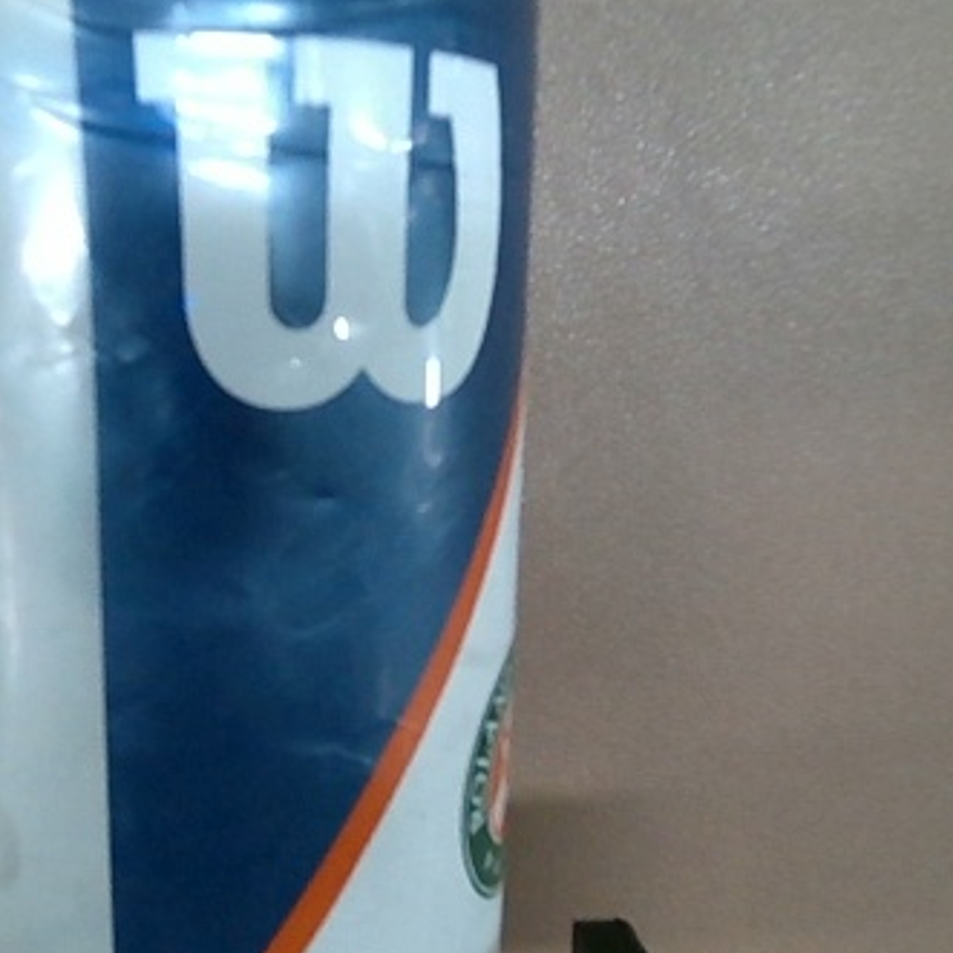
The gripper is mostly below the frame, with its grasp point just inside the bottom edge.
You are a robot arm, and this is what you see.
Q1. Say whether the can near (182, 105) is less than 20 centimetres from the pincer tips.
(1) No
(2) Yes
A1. 2

